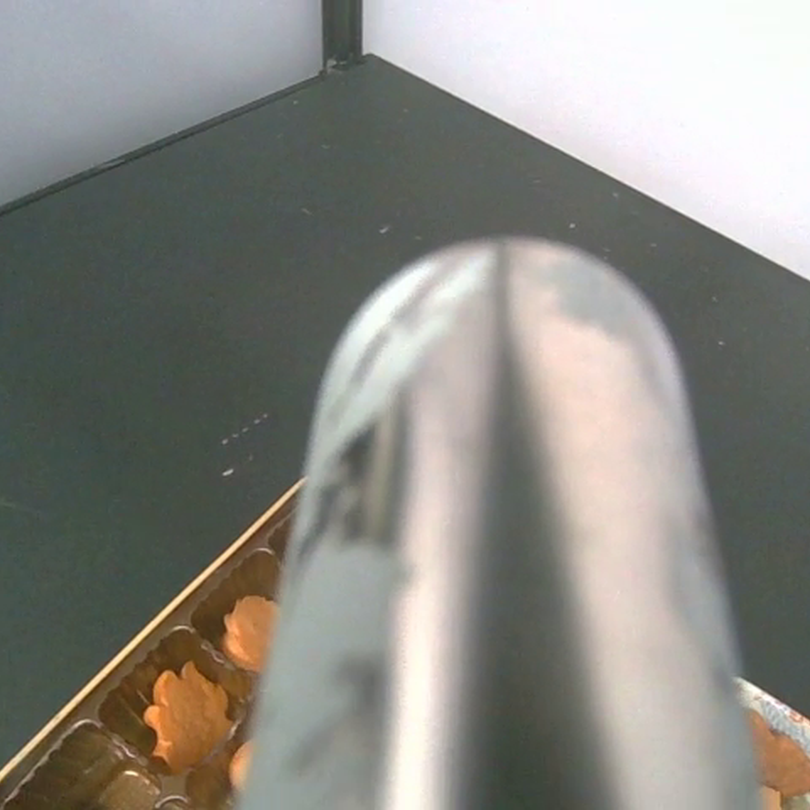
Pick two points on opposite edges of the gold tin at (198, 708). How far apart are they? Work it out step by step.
True size ≈ 5.8 cm
Edge pixels: (131, 640), (236, 747)
Apparent size = √((236 - 131)² + (747 - 640)²) = 150 px
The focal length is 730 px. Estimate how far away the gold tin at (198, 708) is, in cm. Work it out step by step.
Depth = focal length × true size / apparent size = 730 × 5.8 / 150 = 28.2 cm
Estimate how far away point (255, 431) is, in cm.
40.1
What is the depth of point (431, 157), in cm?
59.6
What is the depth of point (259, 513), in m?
0.369
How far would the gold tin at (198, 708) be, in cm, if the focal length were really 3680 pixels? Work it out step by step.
Depth = focal length × true size / apparent size = 3680 × 5.8 / 150 = 142.3 cm
